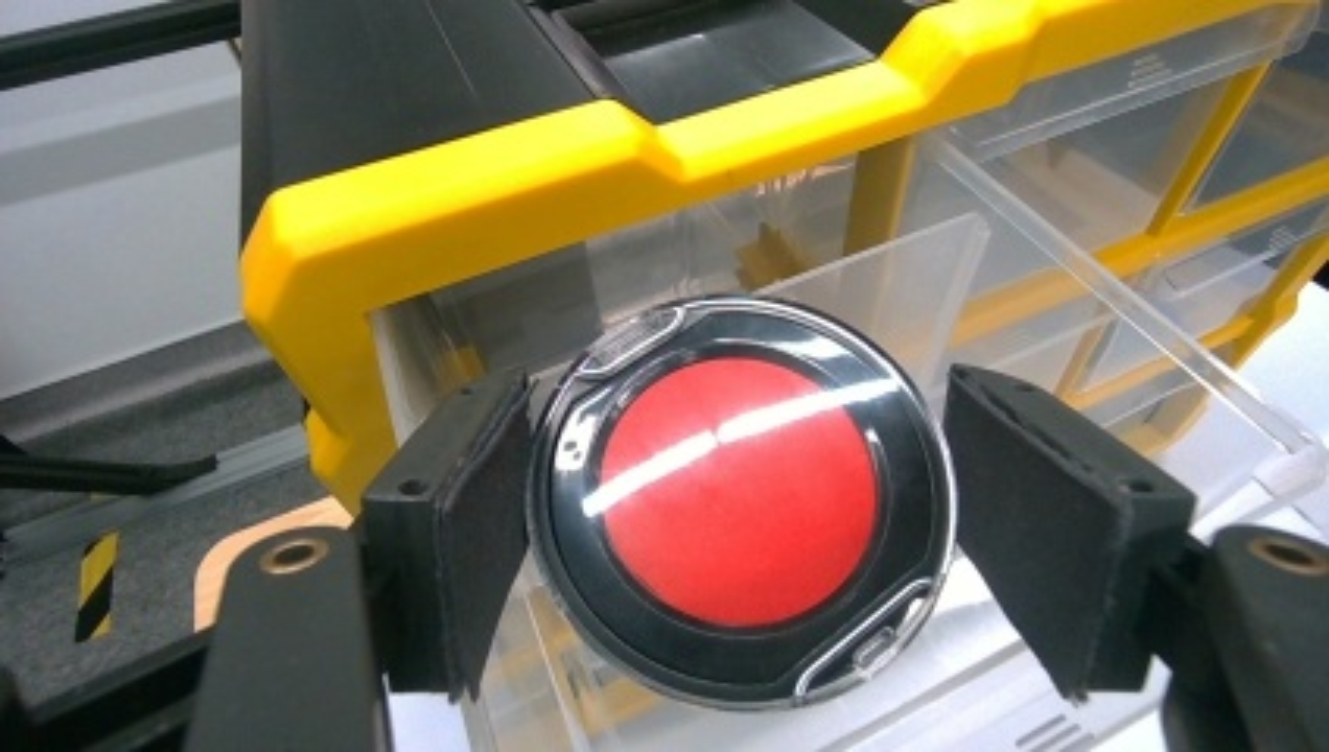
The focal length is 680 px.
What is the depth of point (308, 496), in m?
1.247
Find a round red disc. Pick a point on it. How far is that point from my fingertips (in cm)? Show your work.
Where the fingertips would meet: at (728, 415), depth ≈ 11.2 cm
Round red disc: at (735, 496), depth ≈ 8.0 cm
Ahead = object depth - fingertip depth = 8.0 - 11.2 = -3.2 cm
Right of the fingertips ≈ -0.2 cm
Down from the fingertips ≈ 0.8 cm
Straight-line distance = sqrt(ahead^2 + right^2 + down^2) = sqrt((-3.2)^2 + (-0.2)^2 + 0.8^2) = 3.3 cm
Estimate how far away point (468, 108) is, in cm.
12.4
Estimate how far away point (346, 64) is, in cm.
14.0
